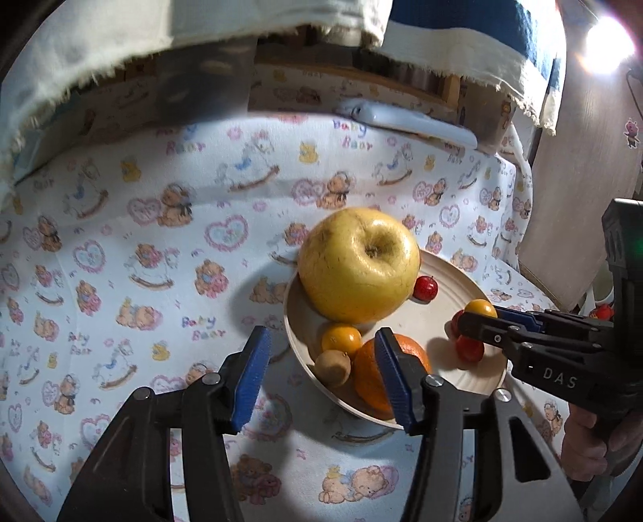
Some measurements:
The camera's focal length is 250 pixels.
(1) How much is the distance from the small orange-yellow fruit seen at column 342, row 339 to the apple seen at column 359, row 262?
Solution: approx. 51 mm
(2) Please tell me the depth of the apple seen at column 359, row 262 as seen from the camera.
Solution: approx. 150 mm
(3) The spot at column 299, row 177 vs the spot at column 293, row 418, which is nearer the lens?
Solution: the spot at column 293, row 418
